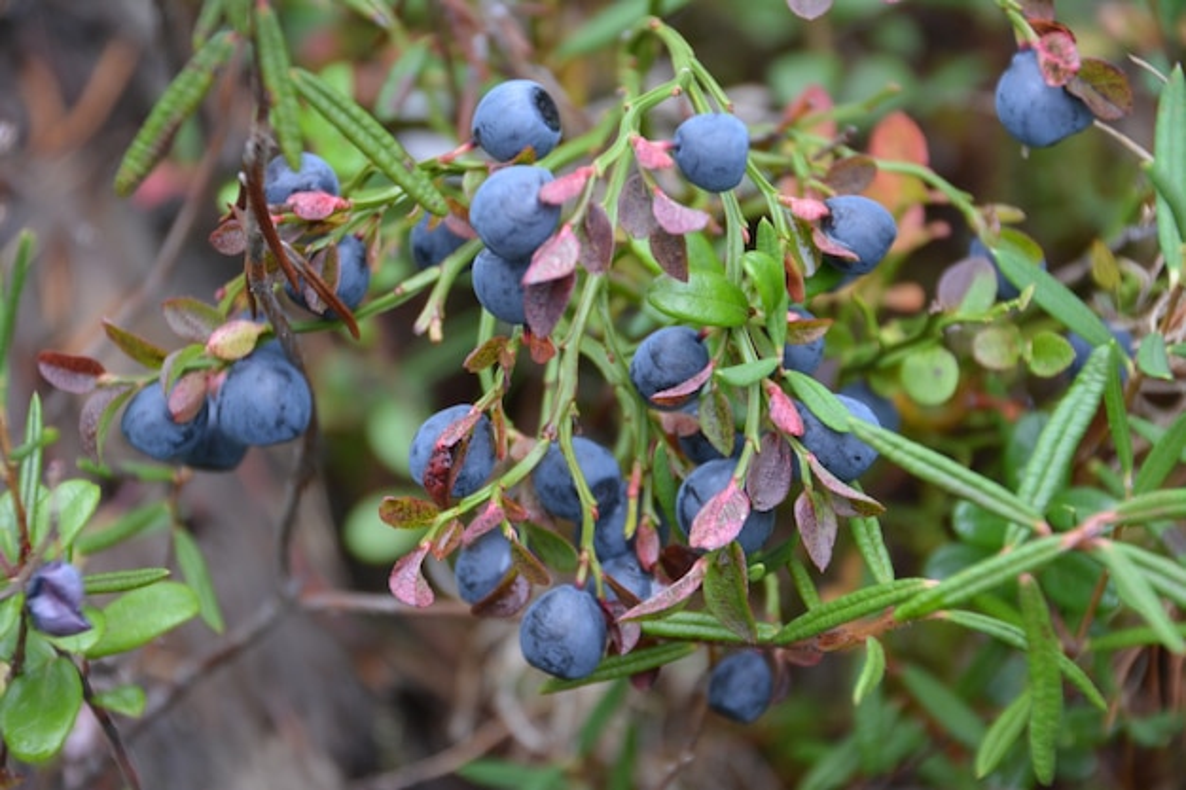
Input: If you stretched a string from pixel 283,201 straight to the reddish-pink leaf near 815,527, how long would it be? Report lengths in millimetres.
Output: They're about 59 millimetres apart.
Input: Depth to the reddish-pink leaf near 815,527, please. Report lengths in millimetres.
Output: It's 168 millimetres away.
Input: Say the depth of pixel 849,360. Report lengths in millimetres.
Output: Estimated at 206 millimetres.
Input: How far apart are the green leaf near 1041,679 and pixel 575,658 in real space, point to point? Report lengths in millimetres.
Output: Best guess: 41 millimetres.
Input: Between pixel 849,360 and the blueberry near 1037,105, what's the distance? Report lengths in millimetres.
Output: Roughly 36 millimetres.
Input: Report the depth value at the blueberry near 1037,105. Report lengths in millimetres.
Output: Close to 184 millimetres.
